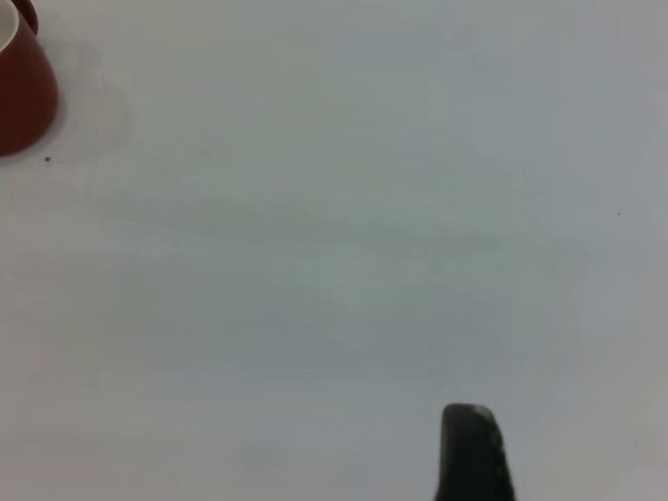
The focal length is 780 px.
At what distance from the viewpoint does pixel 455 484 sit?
10.0cm

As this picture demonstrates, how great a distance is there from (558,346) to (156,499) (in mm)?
263

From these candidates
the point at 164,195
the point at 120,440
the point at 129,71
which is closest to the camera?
the point at 120,440

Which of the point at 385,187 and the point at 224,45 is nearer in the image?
the point at 385,187

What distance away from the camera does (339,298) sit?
1.697 ft

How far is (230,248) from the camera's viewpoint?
21.01 inches

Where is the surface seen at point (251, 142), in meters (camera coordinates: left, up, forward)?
(0.061, 0.079, 0.577)

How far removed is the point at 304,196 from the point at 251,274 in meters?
0.071

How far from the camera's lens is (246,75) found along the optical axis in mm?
609

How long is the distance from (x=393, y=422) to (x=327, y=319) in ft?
0.259

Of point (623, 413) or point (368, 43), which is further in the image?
point (368, 43)

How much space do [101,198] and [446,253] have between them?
0.795 ft

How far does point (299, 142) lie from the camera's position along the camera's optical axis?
1.898 ft

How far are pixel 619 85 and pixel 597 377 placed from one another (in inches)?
9.69

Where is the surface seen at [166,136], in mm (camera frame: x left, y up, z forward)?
(123, 84, 578)

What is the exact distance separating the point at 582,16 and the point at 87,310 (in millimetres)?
452

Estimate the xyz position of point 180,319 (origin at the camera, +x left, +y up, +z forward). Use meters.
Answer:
(0.099, -0.045, 0.507)

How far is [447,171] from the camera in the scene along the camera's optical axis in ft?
1.868

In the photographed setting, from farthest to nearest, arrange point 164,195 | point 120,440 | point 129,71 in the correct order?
point 129,71
point 164,195
point 120,440

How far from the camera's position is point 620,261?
536 mm

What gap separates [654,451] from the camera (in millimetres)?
473

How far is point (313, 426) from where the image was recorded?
1.557 ft

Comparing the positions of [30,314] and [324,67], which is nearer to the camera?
[30,314]
